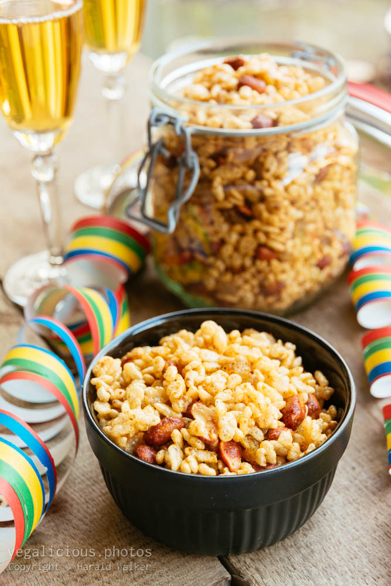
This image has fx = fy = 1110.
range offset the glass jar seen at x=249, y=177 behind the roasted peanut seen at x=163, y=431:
96 mm
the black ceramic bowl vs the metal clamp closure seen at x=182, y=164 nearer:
The black ceramic bowl
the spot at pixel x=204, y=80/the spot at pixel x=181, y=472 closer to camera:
The spot at pixel x=181, y=472
